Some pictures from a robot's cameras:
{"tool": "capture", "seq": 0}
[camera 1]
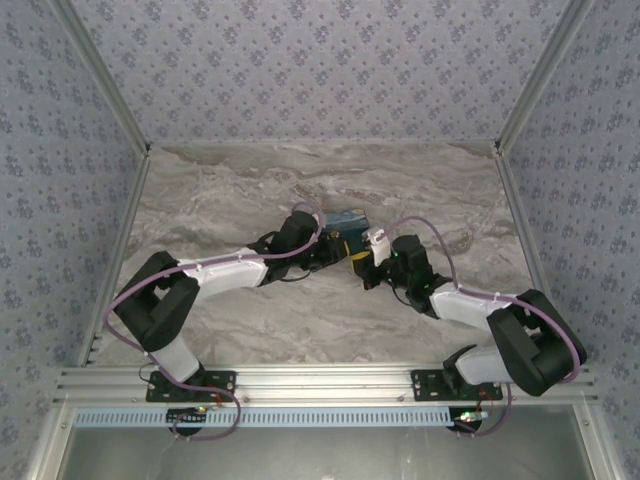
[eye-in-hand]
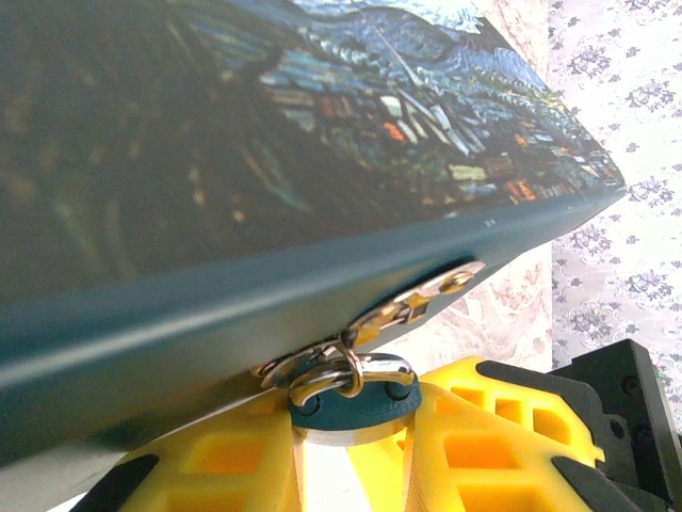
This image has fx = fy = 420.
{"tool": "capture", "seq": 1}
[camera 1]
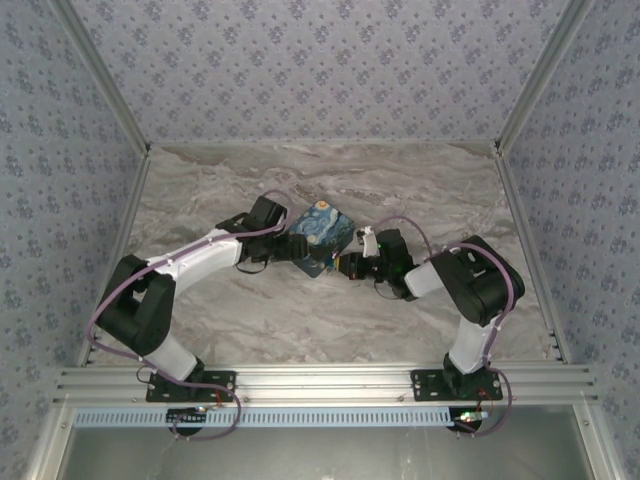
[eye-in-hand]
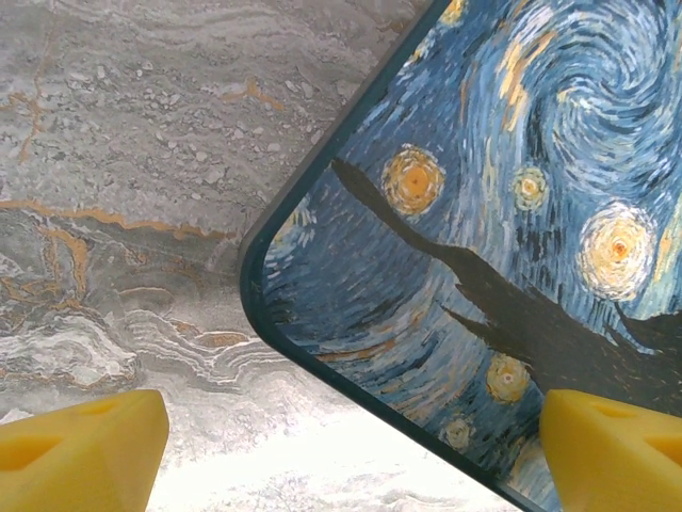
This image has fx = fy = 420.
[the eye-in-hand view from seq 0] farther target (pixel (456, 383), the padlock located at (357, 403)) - pixel (456, 383)
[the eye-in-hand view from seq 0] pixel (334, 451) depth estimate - 233 mm
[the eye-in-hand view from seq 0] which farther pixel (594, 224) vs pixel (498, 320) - pixel (594, 224)
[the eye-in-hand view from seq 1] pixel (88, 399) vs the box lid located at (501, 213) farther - pixel (88, 399)
